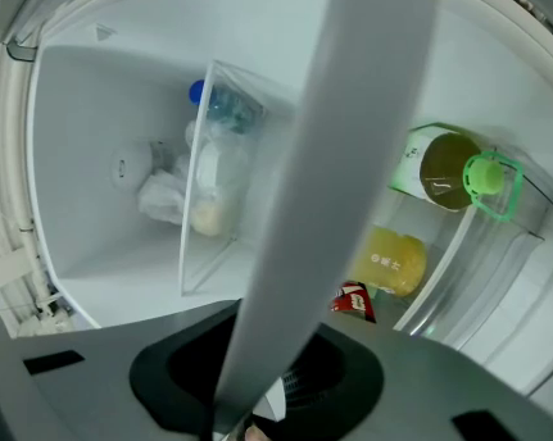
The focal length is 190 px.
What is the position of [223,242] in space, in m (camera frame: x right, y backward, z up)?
(-0.156, -0.566, -0.069)

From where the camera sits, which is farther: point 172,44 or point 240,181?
point 240,181

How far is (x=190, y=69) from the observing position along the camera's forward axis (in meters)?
0.24

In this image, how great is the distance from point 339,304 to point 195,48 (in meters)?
0.46

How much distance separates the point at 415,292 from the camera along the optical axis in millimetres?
278

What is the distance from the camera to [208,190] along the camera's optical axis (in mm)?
363

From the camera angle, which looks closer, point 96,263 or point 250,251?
point 96,263

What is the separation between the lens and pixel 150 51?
0.595 feet

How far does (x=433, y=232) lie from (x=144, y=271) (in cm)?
70.7

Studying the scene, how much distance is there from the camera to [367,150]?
37 mm

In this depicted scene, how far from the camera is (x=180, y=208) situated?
41.2 centimetres

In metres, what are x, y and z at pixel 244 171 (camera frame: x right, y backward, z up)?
(-0.082, -0.482, 0.127)

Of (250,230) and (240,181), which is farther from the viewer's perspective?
(250,230)

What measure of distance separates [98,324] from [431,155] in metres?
0.55

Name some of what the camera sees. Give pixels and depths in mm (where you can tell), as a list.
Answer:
- rail [366,89]: 33 mm
- clear box [218,166]

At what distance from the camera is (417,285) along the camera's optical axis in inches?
10.62

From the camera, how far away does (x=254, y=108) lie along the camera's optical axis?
0.39m

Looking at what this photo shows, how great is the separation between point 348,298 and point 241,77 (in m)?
0.42
